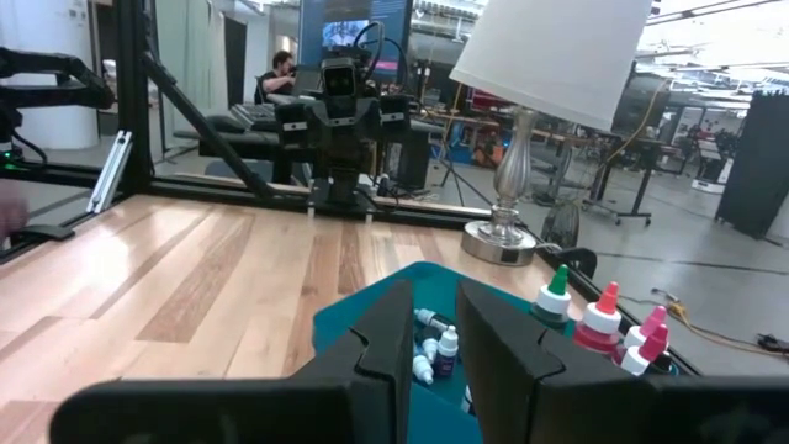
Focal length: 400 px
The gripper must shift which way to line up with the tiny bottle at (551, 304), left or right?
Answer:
Right
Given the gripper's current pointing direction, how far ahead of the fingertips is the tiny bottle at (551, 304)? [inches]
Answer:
Approximately 8.0 inches
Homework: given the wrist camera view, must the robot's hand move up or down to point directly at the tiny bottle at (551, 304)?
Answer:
Down
